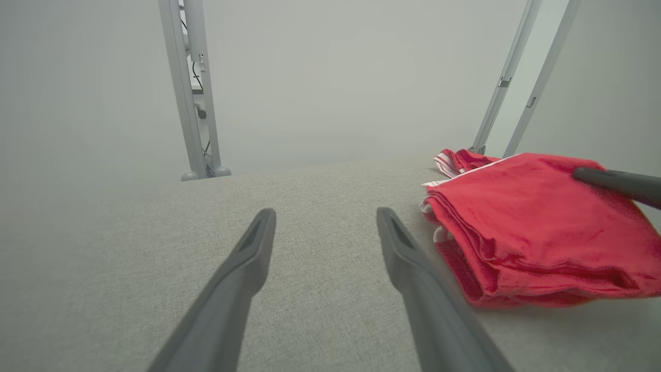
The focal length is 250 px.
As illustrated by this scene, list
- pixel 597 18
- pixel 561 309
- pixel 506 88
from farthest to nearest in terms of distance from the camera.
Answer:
1. pixel 506 88
2. pixel 597 18
3. pixel 561 309

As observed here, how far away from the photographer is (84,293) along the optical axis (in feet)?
0.584

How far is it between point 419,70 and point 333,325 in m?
0.782

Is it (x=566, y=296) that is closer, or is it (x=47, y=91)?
(x=566, y=296)

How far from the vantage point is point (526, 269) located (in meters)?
0.174

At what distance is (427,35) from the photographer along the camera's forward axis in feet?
2.286

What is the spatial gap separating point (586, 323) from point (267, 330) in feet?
0.844

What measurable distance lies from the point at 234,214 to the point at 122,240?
0.102 m

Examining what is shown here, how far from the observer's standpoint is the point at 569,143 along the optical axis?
29.42 inches

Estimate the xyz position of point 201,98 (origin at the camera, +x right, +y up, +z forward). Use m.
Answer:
(-0.284, 0.220, 0.558)

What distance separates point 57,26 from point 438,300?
666mm

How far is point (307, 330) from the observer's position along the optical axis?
170 millimetres

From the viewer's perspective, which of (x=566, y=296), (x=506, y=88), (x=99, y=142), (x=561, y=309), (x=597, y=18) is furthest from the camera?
(x=506, y=88)

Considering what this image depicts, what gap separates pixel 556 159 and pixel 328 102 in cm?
54.7

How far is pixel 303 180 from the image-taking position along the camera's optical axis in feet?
1.196

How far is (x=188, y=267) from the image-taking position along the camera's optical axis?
0.207 metres

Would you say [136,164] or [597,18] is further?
[597,18]

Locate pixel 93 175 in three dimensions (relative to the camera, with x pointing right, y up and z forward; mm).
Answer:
(-508, 46, 528)

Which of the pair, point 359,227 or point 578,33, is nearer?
point 359,227

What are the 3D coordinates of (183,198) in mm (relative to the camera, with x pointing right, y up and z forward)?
(-176, -1, 302)

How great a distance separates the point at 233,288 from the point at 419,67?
839 mm

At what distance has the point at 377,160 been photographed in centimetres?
46.8

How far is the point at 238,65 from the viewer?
0.557m
